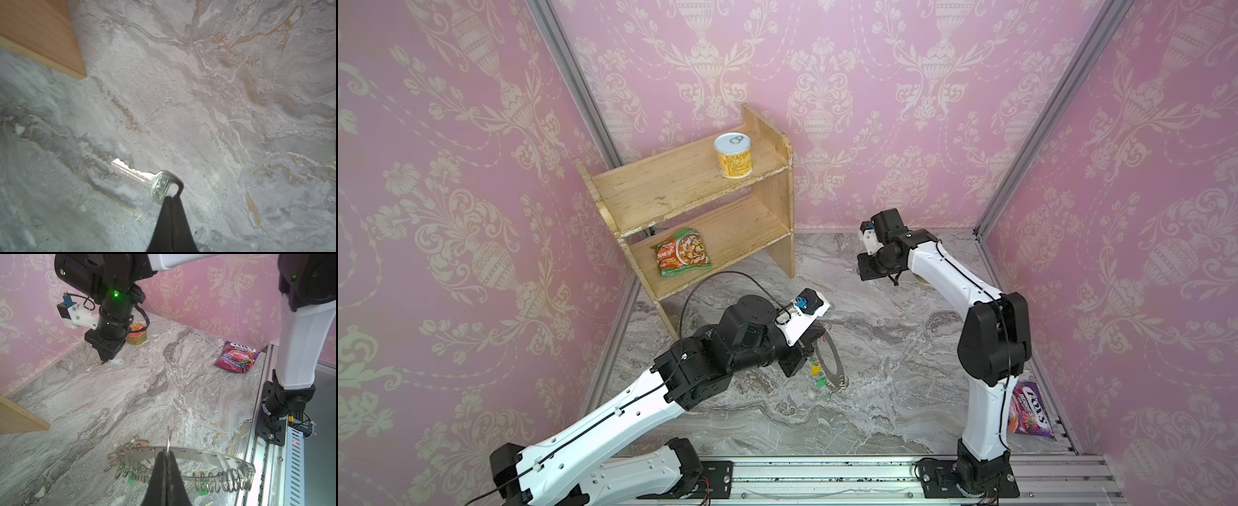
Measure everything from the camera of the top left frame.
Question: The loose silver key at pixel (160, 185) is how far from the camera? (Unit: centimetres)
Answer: 10.3

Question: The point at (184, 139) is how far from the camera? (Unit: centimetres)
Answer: 21.6

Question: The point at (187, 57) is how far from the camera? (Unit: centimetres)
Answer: 21.7

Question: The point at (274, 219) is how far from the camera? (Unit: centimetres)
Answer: 19.6

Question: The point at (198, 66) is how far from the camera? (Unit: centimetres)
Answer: 21.4

